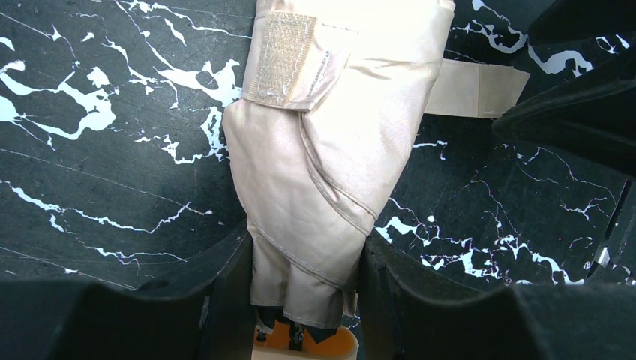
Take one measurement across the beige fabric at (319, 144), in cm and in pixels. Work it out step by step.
True size ≈ 6.6 cm
Edges: (224, 115), (402, 169)
Size in pixels = √((402 − 224)² + (169 − 115)²) = 186 px
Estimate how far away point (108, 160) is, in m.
0.132
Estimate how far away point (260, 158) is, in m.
0.108
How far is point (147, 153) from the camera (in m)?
0.136
